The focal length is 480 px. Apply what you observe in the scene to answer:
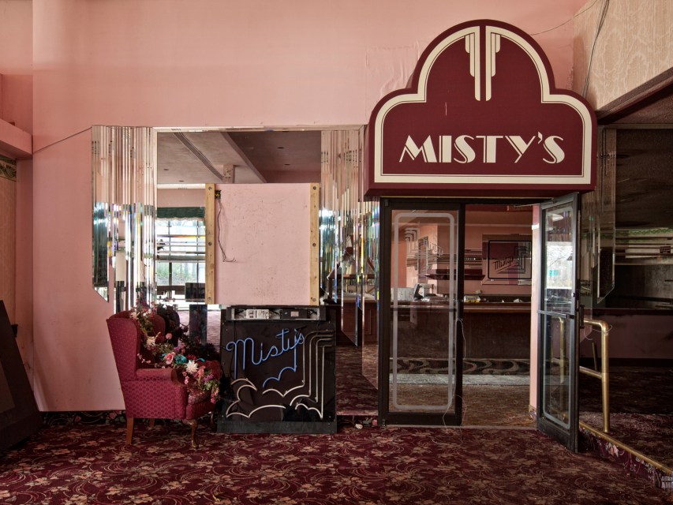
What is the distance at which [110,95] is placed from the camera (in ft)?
16.3

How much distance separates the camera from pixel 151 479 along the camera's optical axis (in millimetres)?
3616

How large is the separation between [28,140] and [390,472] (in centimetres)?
471

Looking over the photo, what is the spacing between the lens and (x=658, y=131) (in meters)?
4.92

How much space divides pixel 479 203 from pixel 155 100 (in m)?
3.53

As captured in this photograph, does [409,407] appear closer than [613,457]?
No

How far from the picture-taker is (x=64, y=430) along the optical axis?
4.70 meters

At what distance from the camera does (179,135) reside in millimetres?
4966

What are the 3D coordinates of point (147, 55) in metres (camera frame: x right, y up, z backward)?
(-1.97, 2.05, -4.96)

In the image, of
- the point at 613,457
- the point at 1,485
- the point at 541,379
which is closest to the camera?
the point at 1,485

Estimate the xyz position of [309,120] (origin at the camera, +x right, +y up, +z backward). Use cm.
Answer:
(-28, 136, -497)

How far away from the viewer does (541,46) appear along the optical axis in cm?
496

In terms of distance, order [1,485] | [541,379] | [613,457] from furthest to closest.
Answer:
1. [541,379]
2. [613,457]
3. [1,485]

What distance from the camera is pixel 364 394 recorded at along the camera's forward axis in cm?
490

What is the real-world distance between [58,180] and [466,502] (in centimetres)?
479

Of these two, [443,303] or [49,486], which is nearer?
[49,486]

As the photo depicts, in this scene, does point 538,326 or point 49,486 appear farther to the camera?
point 538,326

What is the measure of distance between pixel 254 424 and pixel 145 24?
424 centimetres

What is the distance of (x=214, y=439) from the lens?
4494 mm

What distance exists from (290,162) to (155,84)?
164cm

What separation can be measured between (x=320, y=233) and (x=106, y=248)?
87.5 inches

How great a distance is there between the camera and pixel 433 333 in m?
4.99

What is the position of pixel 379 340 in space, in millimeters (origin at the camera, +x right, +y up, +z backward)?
(426, -884, -4873)
